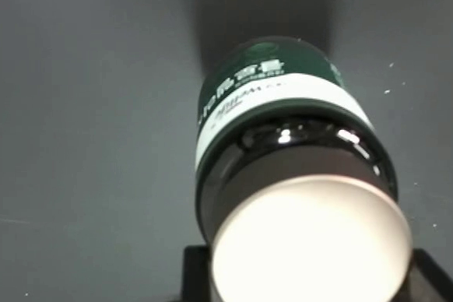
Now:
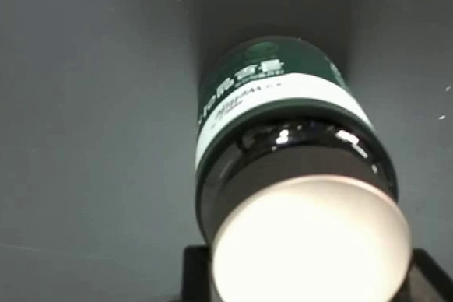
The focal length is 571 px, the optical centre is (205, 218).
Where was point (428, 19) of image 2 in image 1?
[394, 8]
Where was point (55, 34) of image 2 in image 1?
[57, 29]
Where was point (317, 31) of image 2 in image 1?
[294, 21]
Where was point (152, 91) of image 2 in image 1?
[147, 80]
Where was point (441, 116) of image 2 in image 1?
[409, 96]
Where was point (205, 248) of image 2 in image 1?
on the gripper
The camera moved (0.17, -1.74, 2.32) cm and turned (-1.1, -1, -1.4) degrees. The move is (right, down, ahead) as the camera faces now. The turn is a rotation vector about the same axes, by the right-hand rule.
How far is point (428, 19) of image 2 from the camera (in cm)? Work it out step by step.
In image 1: (394, 8)
Lens distortion: small
Without the rotation = (394, 8) rotated by (1.1, 1, 1.4) degrees = (412, -1)
Parallax in y = -1 − 19 = -20 px
Pixels from centre = -1 − 218 = -219 px
Depth = (focal length × move down − pixels from centre × move ahead) / parallax = (571 × (-1.74) − (-219) × 2.32) / (-20) = (-993.54 − (-508.08)) / (-20) = -485.46 / (-20) = 24.3 cm
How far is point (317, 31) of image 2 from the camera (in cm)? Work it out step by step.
In image 1: (294, 21)
Lens distortion: small
Without the rotation = (294, 21) rotated by (1.1, 1, 1.4) degrees = (310, 10)
Parallax in y = 10 − 31 = -21 px
Pixels from centre = 10 − 218 = -208 px
Depth = (focal length × move down − pixels from centre × move ahead) / parallax = (571 × (-1.74) − (-208) × 2.32) / (-21) = (-993.54 − (-482.56)) / (-21) = -510.98 / (-21) = 24.3 cm
